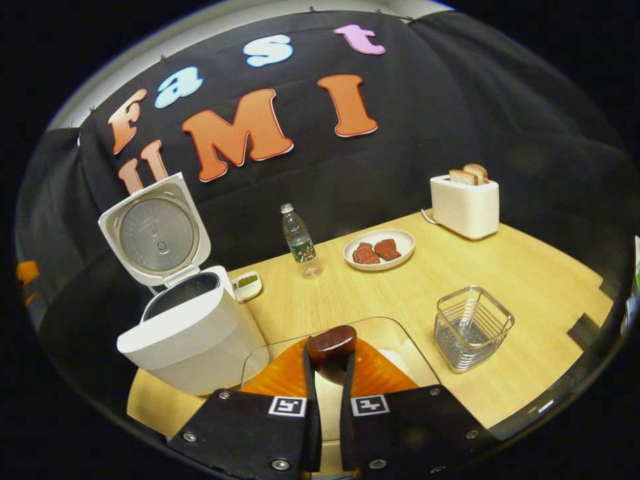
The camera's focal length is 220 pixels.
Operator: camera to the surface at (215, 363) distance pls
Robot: Looks like 22.4 cm.
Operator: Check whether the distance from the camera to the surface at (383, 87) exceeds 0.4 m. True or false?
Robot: True.
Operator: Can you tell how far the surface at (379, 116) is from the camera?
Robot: I'd say 61.9 cm.
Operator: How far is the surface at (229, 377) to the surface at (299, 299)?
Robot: 28.5 cm
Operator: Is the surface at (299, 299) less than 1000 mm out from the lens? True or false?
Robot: True.
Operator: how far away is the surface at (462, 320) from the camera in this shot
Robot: Close to 26.9 cm.
